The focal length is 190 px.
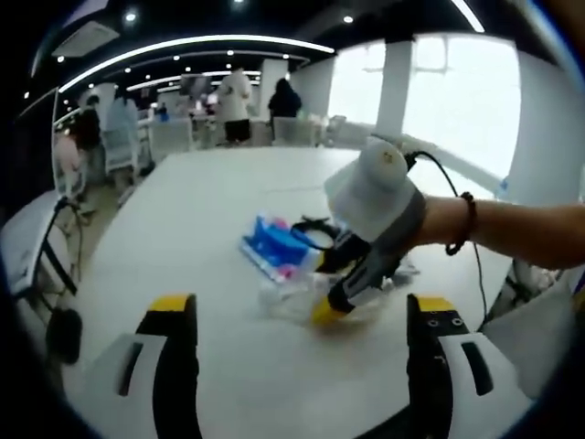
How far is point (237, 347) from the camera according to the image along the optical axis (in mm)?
181

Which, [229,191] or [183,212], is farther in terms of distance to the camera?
[229,191]

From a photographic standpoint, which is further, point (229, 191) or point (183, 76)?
point (183, 76)

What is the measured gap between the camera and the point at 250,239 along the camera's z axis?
33.2 centimetres

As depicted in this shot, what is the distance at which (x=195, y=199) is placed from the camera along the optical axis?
468 millimetres

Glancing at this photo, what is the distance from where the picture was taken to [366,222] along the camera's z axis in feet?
0.493

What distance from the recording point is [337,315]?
190 millimetres

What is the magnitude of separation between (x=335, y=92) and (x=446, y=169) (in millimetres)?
3416

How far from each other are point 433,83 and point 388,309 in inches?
114.93

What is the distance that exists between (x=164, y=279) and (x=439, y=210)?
1.229 feet

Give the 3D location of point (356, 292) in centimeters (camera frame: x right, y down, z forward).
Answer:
(5.4, 7.5, 17.3)

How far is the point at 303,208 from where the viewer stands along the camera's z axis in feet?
1.589

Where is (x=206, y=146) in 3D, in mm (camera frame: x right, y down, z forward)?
(-1506, -1087, 2720)

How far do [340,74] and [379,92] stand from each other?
1407mm

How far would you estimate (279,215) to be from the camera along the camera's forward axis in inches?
17.56

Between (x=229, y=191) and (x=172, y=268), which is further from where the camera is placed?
(x=229, y=191)

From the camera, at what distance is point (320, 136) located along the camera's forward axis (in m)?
2.874

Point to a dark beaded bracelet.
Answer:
[468,224]
